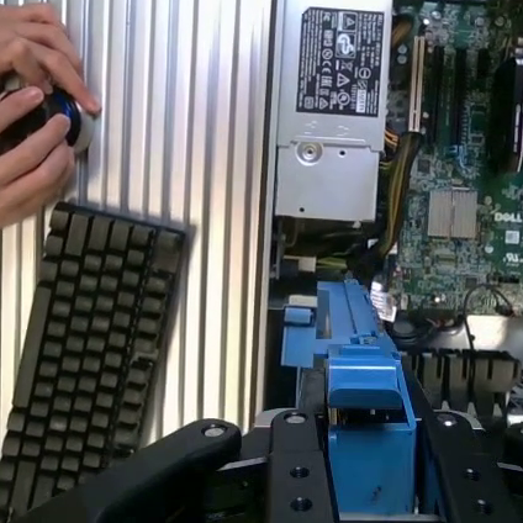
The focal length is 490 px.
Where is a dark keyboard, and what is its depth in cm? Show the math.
Location: (107, 274)
Opposite edges: (22, 362), (151, 390)
Size in pixels = √((151 − 22)² + (390 − 362)²) = 132 px
Real size ≈ 11.9 cm
Distance from the camera = focal length × real size ÷ size in pixels = 490 × 11.9 ÷ 132 = 44.2 cm
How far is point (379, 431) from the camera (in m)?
0.112
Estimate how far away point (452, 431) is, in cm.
10.3
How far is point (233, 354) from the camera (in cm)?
47.8
